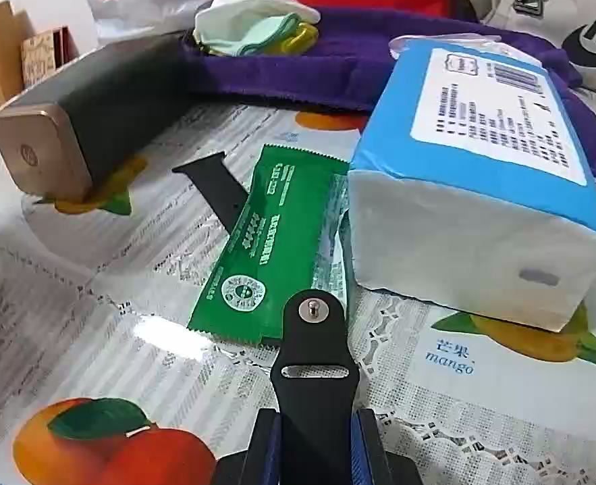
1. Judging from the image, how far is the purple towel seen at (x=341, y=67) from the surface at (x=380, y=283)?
It's about 162 mm.
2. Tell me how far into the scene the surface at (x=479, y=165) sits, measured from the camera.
122 mm or so.
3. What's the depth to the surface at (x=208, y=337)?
Looks like 146 mm.
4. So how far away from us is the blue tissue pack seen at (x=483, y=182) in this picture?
The blue tissue pack seen at (x=483, y=182) sits about 117 mm away.
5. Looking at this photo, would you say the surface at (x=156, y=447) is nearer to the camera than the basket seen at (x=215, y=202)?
I can't find the basket in this picture.
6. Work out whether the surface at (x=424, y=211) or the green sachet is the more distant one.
Looks like the green sachet.
